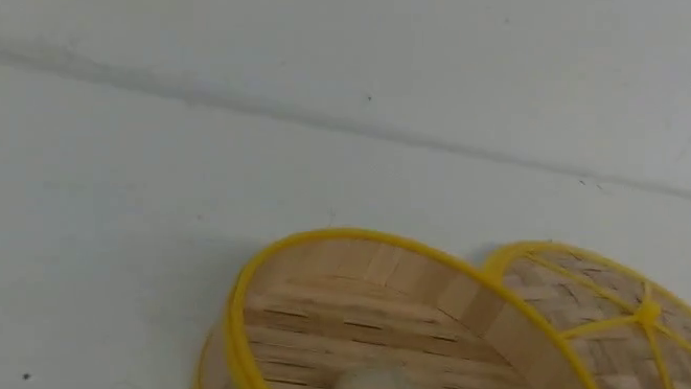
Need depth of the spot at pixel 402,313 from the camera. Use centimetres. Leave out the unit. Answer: 60.9
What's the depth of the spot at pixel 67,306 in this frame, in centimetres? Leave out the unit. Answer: 53.0
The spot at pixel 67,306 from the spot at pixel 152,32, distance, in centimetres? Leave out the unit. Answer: 30.0
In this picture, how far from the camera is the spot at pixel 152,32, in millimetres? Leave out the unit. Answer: 757
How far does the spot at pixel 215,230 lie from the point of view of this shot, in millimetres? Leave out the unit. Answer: 649
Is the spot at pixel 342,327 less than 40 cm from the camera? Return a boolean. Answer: False
